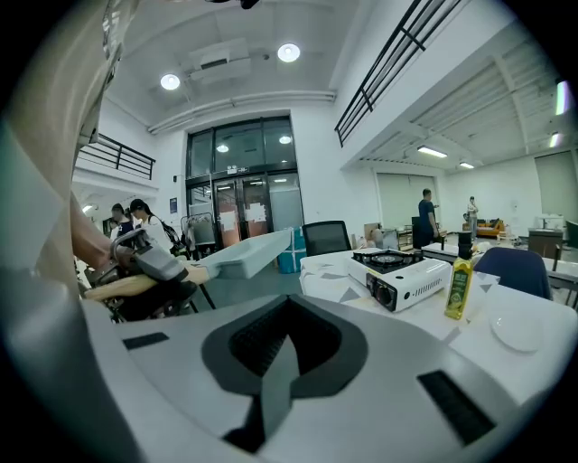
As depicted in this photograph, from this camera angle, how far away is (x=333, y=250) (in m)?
1.021

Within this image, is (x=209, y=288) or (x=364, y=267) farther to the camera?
(x=209, y=288)

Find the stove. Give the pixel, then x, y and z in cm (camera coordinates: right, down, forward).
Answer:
[404, 270], at (25.6, 8.9, 24.8)

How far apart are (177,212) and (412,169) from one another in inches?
233.91

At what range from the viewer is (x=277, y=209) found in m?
2.890

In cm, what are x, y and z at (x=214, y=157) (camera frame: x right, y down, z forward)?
(-180.4, -175.6, 278.8)

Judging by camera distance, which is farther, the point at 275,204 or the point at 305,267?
the point at 275,204

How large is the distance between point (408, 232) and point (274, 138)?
4000 millimetres

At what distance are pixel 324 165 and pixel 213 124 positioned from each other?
287.9cm

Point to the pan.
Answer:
(243, 254)

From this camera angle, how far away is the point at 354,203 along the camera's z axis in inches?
109.87

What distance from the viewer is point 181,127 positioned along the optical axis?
7.851ft

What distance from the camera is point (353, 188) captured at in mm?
2767

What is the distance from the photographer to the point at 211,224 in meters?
2.669

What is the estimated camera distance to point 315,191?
9.022ft

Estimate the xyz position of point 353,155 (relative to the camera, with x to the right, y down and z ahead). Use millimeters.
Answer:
(1116, -1327, 2101)

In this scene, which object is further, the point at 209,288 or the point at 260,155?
the point at 260,155

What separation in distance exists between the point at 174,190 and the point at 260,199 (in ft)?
6.754

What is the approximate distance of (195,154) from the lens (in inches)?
109.33
